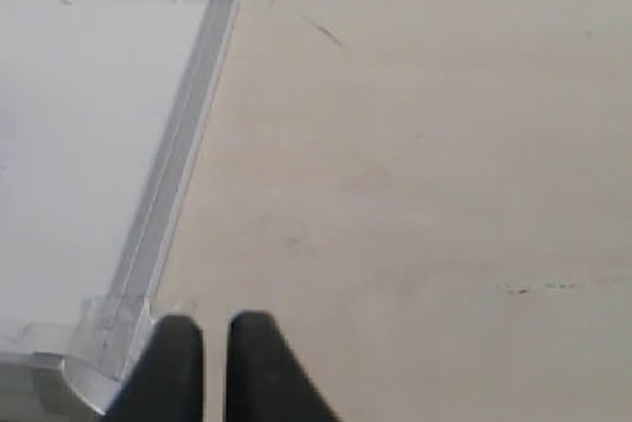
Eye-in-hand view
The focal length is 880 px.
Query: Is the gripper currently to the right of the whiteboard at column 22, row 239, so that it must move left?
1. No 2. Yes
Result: 2
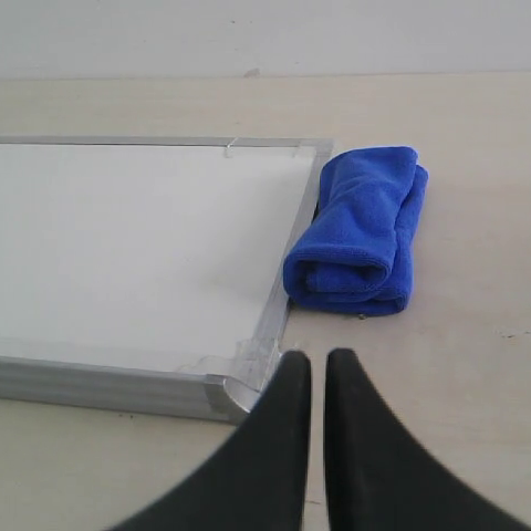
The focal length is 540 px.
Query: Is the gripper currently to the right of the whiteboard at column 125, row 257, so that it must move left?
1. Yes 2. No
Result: 1
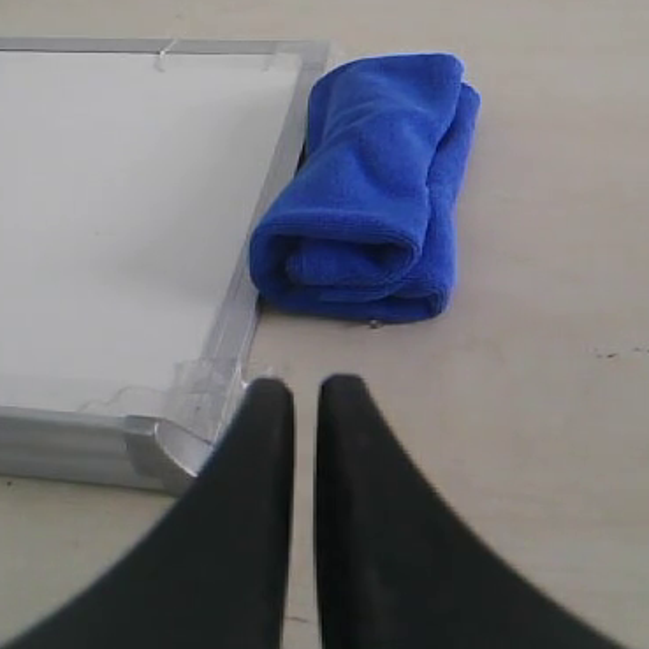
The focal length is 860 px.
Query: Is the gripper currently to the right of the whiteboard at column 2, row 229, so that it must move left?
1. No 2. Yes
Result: 2
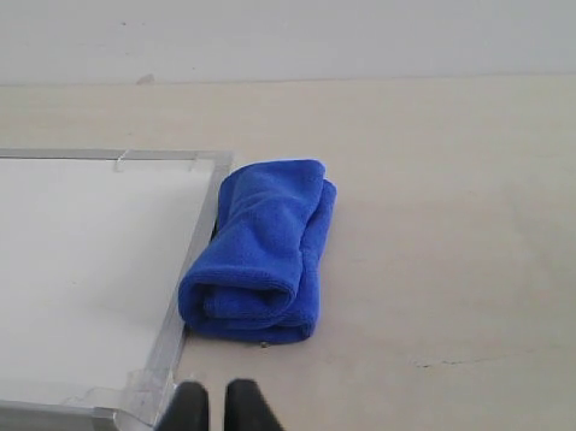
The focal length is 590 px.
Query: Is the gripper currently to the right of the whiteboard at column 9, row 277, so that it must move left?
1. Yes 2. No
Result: 1
